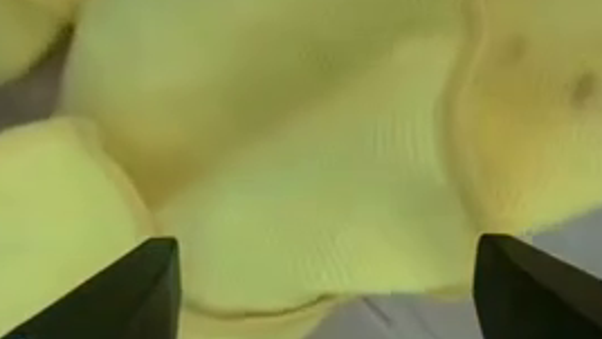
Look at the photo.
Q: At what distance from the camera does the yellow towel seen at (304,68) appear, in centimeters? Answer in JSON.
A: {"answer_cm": 15.3}
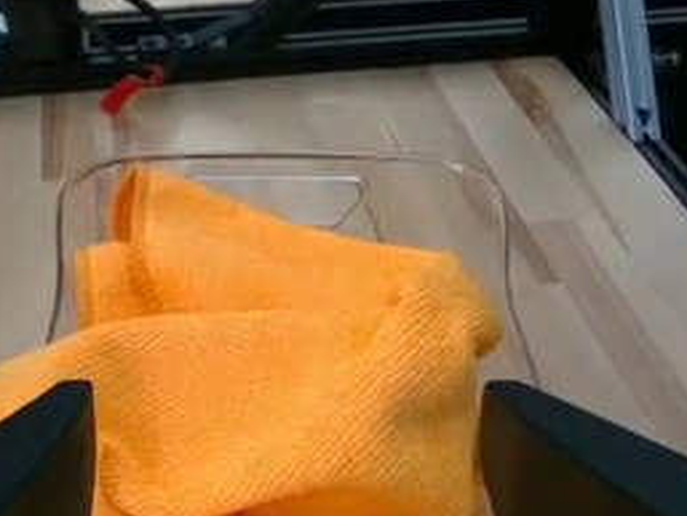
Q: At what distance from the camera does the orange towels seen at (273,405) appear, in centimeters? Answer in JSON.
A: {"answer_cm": 24.4}
